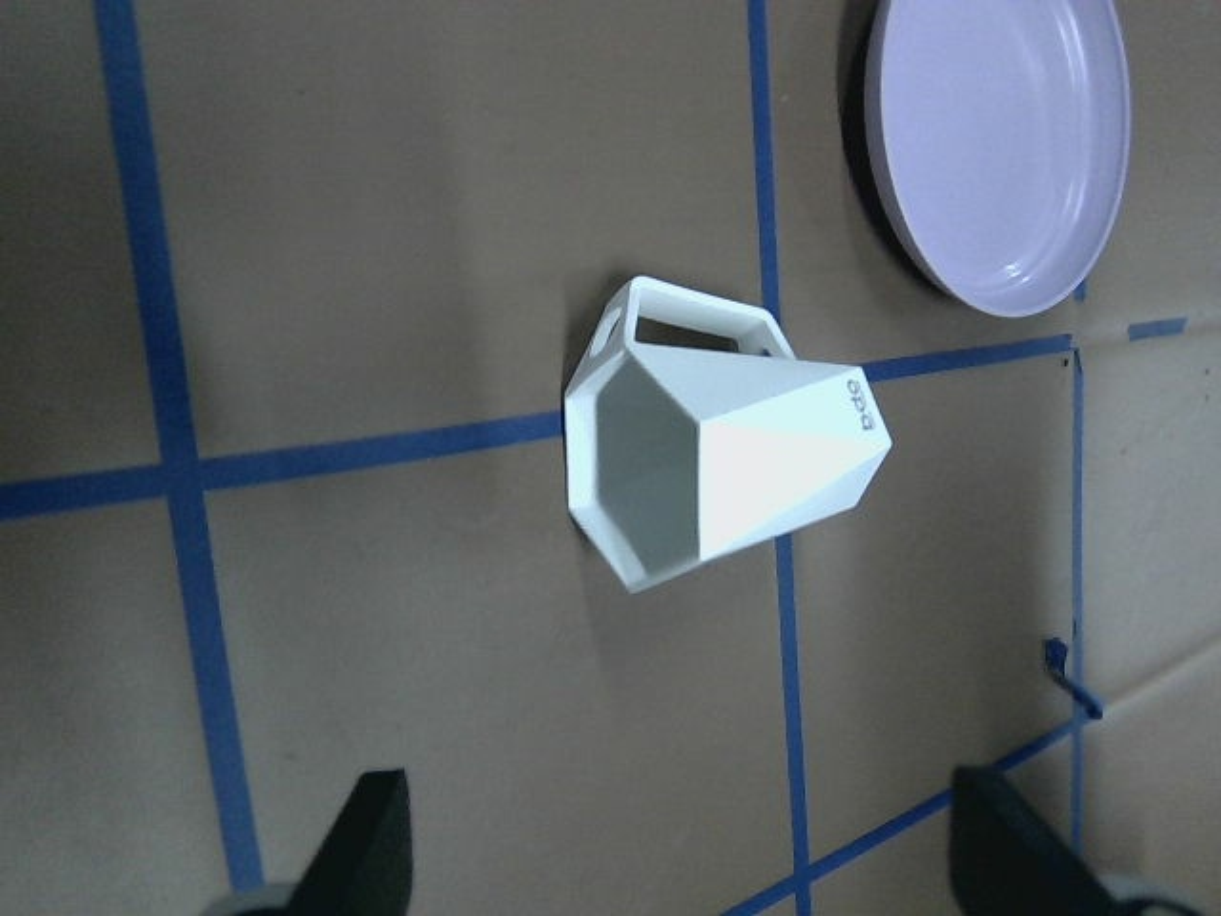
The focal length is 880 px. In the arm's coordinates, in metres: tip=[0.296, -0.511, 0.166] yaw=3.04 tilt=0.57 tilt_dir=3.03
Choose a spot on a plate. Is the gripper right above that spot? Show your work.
Plate: pixel (998, 100)
Spot straight below the gripper: (388, 586)
Error right in the image ≈ 0.324 m
Error up in the image ≈ 0.207 m
Image right, in the arm's axes = (cos(yaw), sin(yaw)) = (cos(3.04), sin(3.04)) = (-0.995, 0.101)
Image up, in the arm's axes = (-sin(yaw), cos(yaw)) = (-0.101, -0.995)
Move = error right × image right + error up × image up = 0.324 × (-0.995, 0.101) + 0.207 × (-0.101, -0.995) = (-0.343, -0.173) m
New position = tip + move = (0.296, -0.511) + (-0.343, -0.173) = (-0.047, -0.684) m
Length of the move = √((-0.343)² + (-0.173)²) = 0.384 m
Lined up (within 0.02 m)? 0.384 ≥ 0.02, so no
